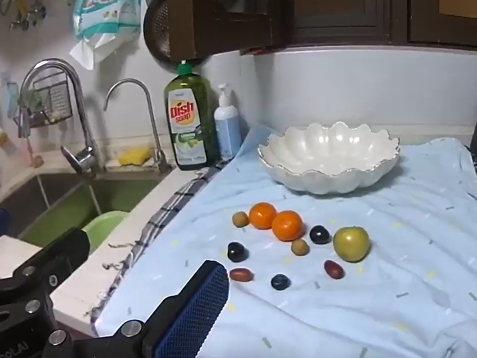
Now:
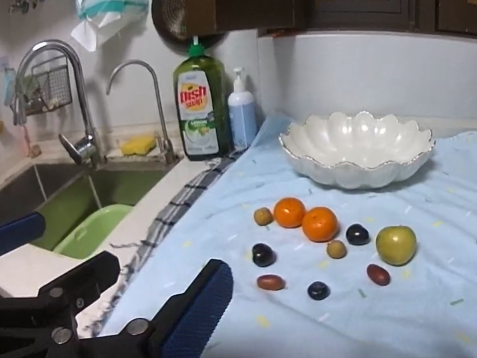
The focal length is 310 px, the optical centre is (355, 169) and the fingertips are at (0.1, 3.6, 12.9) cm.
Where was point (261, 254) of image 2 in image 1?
[234, 251]
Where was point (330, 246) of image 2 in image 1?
[294, 244]
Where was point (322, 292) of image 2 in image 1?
[283, 284]
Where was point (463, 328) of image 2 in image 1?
[403, 317]
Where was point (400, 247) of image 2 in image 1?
[352, 245]
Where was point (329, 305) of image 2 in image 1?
[288, 294]
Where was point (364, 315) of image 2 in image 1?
[317, 303]
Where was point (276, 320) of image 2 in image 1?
[242, 305]
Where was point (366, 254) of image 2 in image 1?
[326, 252]
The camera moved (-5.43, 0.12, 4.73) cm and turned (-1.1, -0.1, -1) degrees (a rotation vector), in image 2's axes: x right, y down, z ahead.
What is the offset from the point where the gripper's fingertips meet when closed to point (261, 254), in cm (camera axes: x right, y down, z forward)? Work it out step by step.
Match in image 1: (234, 251)
Lens distortion: too large to triangulate
Depth by eye ≈ 34.3 cm
Right of the camera ≈ -11.1 cm
Down from the camera ≈ 9.9 cm
Offset = (right, down, depth) − fingertips = (-11.1, 9.9, 34.3) − (0.1, 3.6, 12.9) = (-11.2, 6.3, 21.4) cm
If I closed now, would that point be between the fingertips? no
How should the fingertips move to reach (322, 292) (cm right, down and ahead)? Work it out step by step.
Match in image 1: (283, 284)
Lens distortion: too large to triangulate
Depth by eye ≈ 30.4 cm
Right of the camera ≈ -3.4 cm
Down from the camera ≈ 12.8 cm
Offset = (right, down, depth) − fingertips = (-3.4, 12.8, 30.4) − (0.1, 3.6, 12.9) = (-3.5, 9.2, 17.5) cm
If I closed now, would that point be between the fingertips? no
